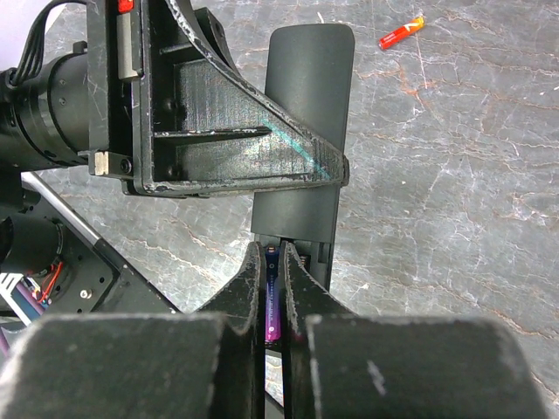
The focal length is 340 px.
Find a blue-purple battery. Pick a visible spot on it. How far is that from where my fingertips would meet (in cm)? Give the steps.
Where the fingertips would meet: at (272, 252), depth ≈ 14.9 cm
Blue-purple battery: at (272, 253), depth ≈ 14.6 cm
Ahead = object depth - fingertip depth = 14.6 - 14.9 = -0.3 cm
Right of the fingertips ≈ 0.0 cm
Down from the fingertips ≈ 0.0 cm
Total distance = √(ahead² + right² + down²) = √((-0.3)² + 0.0² + 0.0²) = 0.3 cm
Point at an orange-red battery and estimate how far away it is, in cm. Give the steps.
Position in the image: (410, 28)
Edges: (379, 46), (424, 20)
Span in the image = √((424 - 379)² + (46 - 20)²) = 52 px
Physical span ≈ 4.6 cm
Distance = focal length × physical span / span in the image = 340 × 4.6 / 52 = 30.1 cm
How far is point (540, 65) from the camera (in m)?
0.289
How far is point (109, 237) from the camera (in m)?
0.371
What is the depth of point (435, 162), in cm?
29.6
